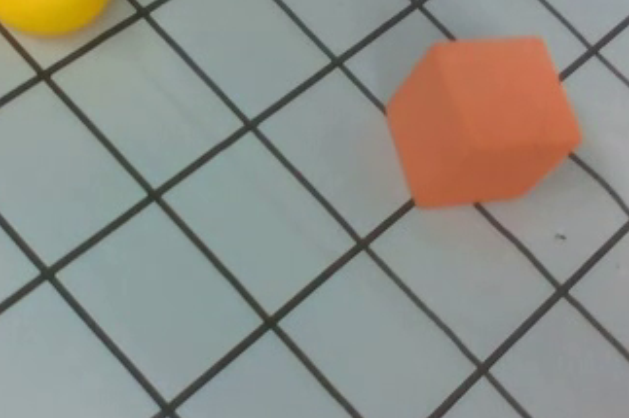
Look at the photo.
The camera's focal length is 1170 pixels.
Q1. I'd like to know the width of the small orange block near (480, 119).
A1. That'd be about 49 mm.

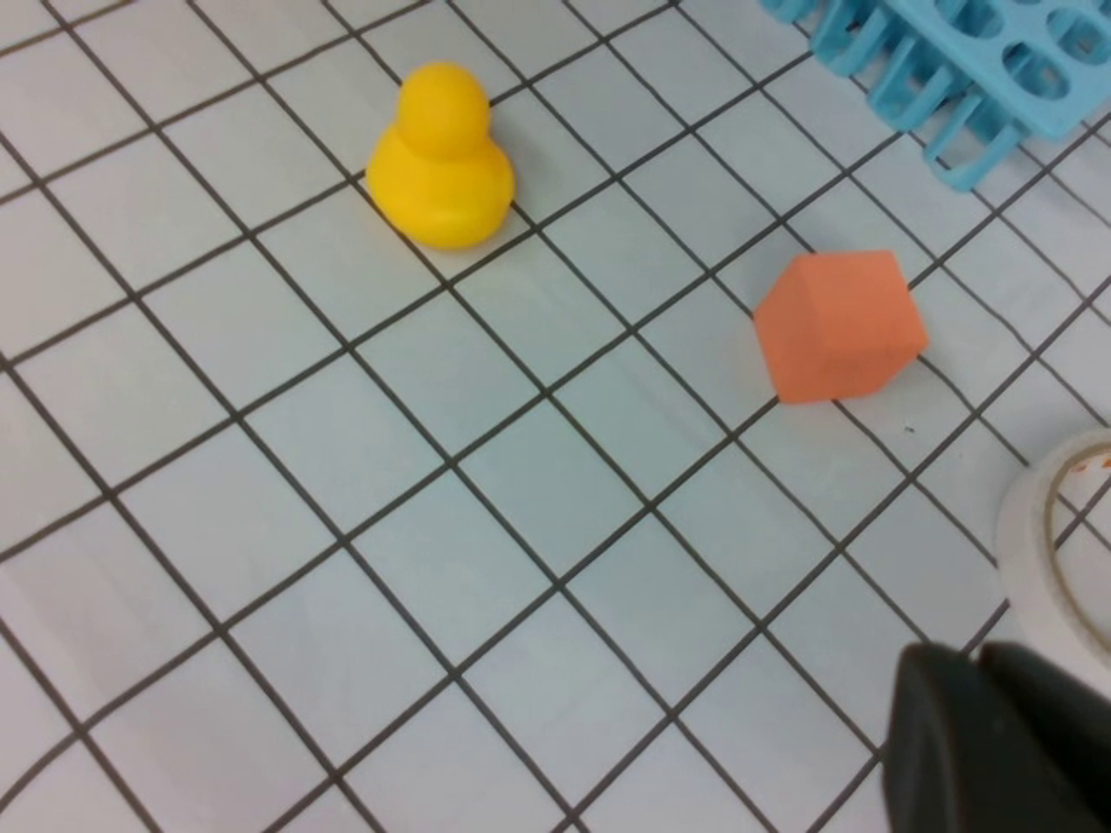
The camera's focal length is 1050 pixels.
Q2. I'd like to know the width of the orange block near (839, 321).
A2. That'd be about 50 mm.

